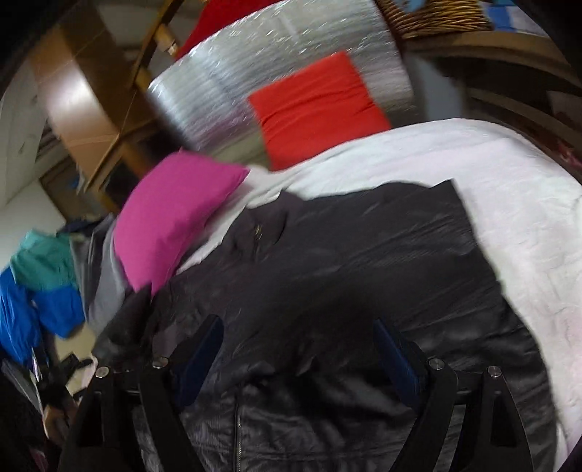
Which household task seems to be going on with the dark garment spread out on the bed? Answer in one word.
Folding
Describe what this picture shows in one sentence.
Two black gripper fingers reach in over a dark garment spread on a white bed, with a bright pink cushion, a red cushion and a shiny silver surface behind it.
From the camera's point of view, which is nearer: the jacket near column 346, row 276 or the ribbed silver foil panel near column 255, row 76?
Of the jacket near column 346, row 276 and the ribbed silver foil panel near column 255, row 76, the lower depth value goes to the jacket.
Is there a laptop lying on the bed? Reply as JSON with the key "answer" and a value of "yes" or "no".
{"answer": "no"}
